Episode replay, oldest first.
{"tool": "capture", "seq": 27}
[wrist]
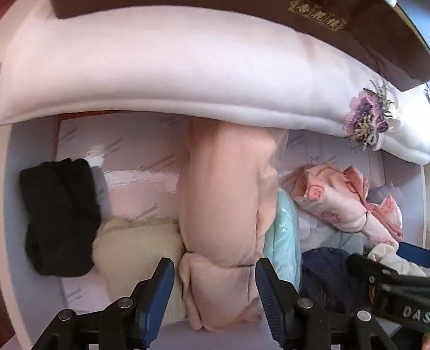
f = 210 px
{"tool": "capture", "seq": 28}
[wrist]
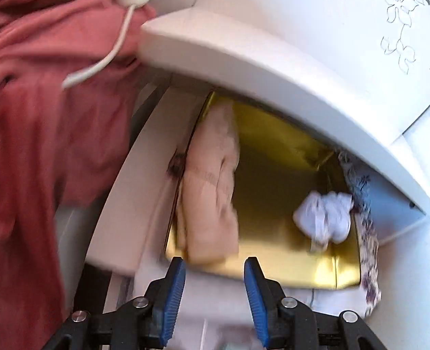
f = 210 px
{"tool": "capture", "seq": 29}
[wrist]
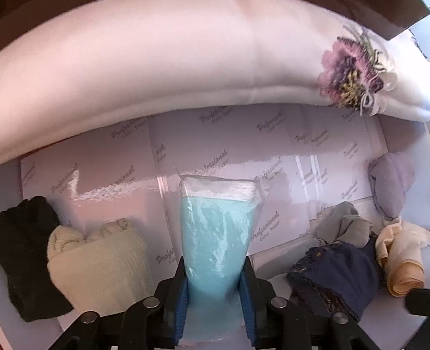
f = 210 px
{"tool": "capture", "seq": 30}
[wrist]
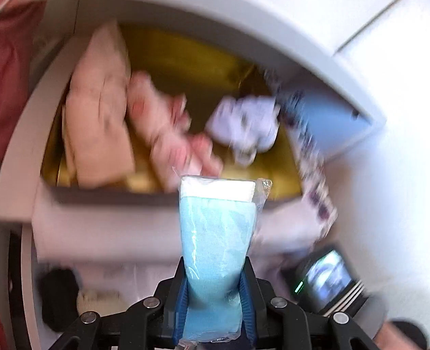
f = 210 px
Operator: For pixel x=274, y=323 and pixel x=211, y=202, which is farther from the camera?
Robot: Pixel x=211, y=202 lies farther out.
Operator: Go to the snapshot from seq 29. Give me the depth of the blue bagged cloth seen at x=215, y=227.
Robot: Its depth is about 0.089 m.
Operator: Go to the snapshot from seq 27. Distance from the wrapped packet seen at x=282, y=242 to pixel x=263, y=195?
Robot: Just about 0.042 m.
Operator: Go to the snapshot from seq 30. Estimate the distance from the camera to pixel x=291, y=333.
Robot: I'd say 0.049 m.
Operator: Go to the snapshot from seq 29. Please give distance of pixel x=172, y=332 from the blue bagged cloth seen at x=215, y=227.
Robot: About 0.048 m apart.
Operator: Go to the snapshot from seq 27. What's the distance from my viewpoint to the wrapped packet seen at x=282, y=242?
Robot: Approximately 0.138 m.
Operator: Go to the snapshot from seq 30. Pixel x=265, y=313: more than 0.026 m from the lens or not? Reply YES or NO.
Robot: YES
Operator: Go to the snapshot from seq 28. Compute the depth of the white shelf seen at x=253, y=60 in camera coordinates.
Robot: The white shelf seen at x=253, y=60 sits about 0.172 m away.
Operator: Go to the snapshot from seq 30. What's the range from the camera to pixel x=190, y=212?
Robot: Somewhere near 0.093 m.
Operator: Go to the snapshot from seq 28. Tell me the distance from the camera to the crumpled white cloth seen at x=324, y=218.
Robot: 0.266 m, roughly.
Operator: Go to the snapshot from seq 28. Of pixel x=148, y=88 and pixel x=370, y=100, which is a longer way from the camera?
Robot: Pixel x=148, y=88, it's more distant.
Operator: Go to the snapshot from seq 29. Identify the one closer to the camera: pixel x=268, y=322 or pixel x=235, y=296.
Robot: Pixel x=268, y=322 is closest.
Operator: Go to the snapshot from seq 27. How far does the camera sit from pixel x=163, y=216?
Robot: 0.172 m from the camera.
